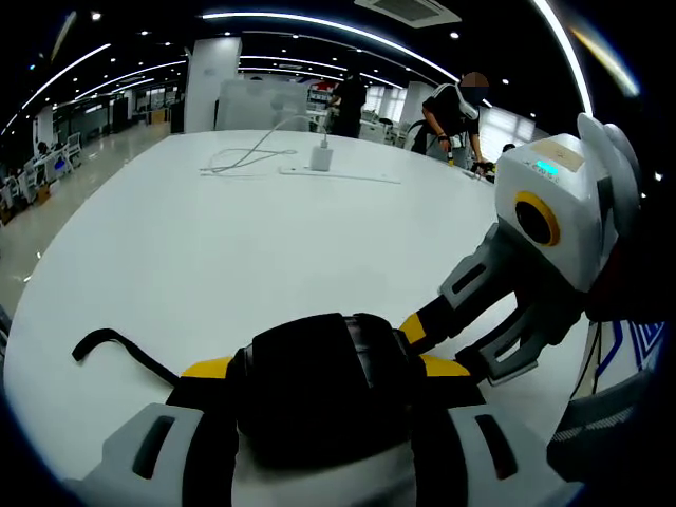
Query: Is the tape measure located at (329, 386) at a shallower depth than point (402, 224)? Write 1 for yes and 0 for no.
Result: 1
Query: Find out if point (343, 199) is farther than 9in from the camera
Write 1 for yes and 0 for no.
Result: 1
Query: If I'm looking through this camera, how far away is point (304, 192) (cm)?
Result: roughly 37.2cm
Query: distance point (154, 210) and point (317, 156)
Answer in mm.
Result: roughly 336mm
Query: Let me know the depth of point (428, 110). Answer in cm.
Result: roughly 116.8cm
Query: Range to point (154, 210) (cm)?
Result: roughly 25.4cm
